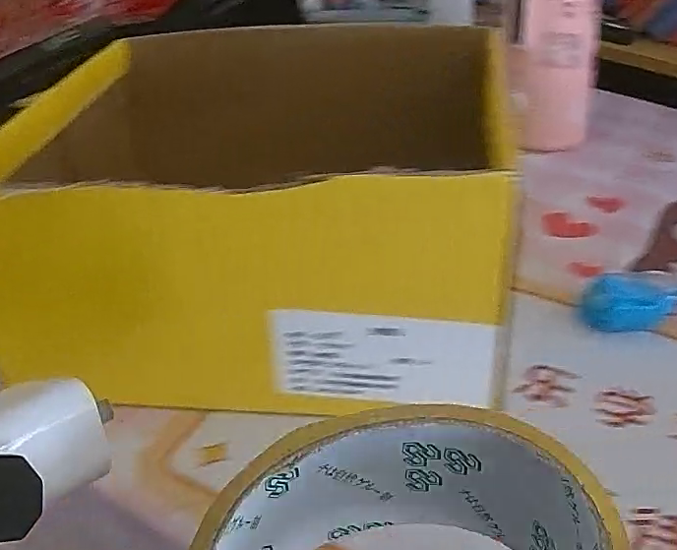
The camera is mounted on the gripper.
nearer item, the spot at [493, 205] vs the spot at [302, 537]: the spot at [302, 537]
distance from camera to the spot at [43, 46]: 75.0 centimeters
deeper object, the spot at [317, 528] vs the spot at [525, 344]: the spot at [525, 344]
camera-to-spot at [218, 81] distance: 45.8 centimeters
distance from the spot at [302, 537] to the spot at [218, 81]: 36.8 centimeters
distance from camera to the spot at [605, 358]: 34.0 centimeters
